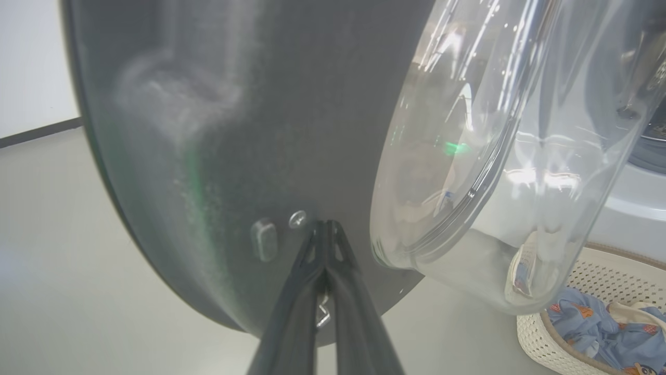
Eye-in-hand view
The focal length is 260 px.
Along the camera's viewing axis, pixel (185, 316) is 50.5 centimeters out.
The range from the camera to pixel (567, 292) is 44.8 centimeters.
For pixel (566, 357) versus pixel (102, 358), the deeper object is pixel (102, 358).
